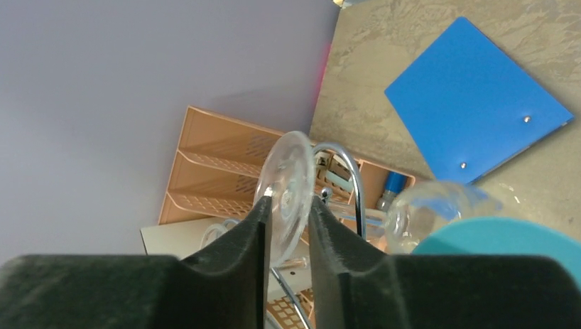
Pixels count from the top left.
Out of the spot at pixel x=495, y=125 and the spot at pixel x=149, y=86, which one is the farther away?
Answer:
the spot at pixel x=149, y=86
Depth estimate for the spot at pixel x=327, y=185, please.
Answer:
586 mm
I need to know which of the spot at pixel x=476, y=138 and the spot at pixel x=69, y=143 is farther from the camera.
Answer:
the spot at pixel x=69, y=143
Between the spot at pixel x=69, y=143 and the spot at pixel x=10, y=214, how far is it?
Answer:
132 mm
How far is the spot at pixel x=10, y=214 from me, looking through this camera?
Answer:
462 mm
